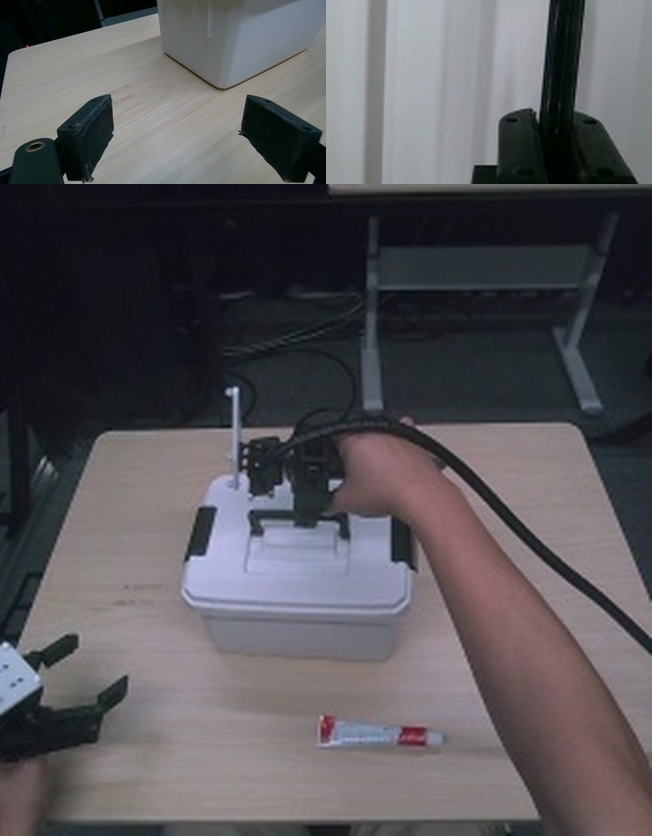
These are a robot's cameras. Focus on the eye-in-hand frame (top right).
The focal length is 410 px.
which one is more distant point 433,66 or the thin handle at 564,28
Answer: point 433,66
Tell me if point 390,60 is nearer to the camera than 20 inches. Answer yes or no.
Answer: yes
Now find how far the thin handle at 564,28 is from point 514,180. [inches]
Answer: 1.4 inches
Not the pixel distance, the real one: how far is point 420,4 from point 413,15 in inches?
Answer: 0.3 inches
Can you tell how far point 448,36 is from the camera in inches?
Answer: 10.6 inches
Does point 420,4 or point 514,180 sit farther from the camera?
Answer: point 420,4
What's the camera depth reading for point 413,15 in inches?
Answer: 10.4 inches
